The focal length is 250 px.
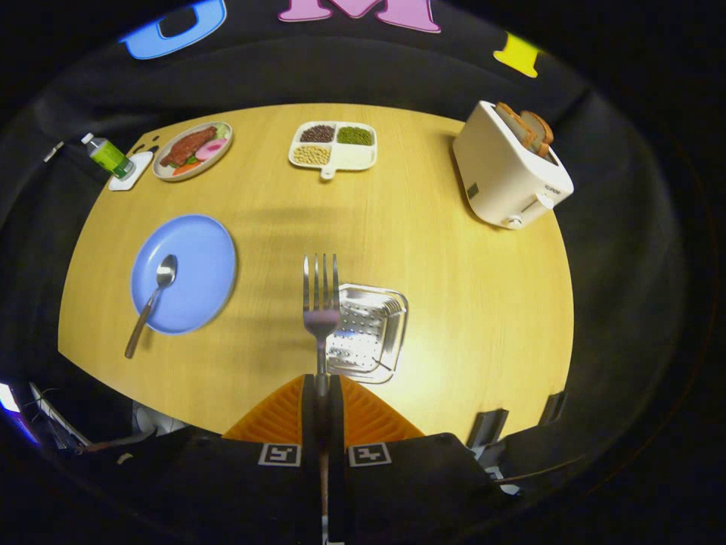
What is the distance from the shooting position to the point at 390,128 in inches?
18.28

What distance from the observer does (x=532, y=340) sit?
325mm

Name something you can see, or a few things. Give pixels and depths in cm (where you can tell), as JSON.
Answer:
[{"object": "blue plate", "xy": [194, 261], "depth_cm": 32.2}, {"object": "silver wire cutlery holder", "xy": [368, 331]}, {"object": "table", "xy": [463, 303], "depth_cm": 33.9}, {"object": "green bottle", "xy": [109, 156]}, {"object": "white toaster", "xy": [510, 168], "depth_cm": 26.0}, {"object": "silver fork", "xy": [321, 299]}]

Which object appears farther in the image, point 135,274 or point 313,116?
point 313,116

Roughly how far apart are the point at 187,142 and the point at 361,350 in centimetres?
60.4

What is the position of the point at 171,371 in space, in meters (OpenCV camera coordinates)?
(-0.287, 0.174, 0.265)

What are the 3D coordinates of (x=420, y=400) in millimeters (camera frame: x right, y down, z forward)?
(85, 195, 288)

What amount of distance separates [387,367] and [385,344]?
0.03 metres

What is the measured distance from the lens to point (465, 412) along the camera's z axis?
0.28 meters

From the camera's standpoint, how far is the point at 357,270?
0.34 meters

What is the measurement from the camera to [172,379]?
261 mm

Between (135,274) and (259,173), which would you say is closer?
(135,274)

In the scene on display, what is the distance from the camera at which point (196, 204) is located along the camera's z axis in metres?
0.36

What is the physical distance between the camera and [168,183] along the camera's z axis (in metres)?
0.38

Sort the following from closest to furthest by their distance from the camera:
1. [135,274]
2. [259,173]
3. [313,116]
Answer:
[135,274], [259,173], [313,116]

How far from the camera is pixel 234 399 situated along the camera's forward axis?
267 mm

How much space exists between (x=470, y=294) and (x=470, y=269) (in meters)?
0.04

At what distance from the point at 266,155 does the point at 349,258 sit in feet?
0.99
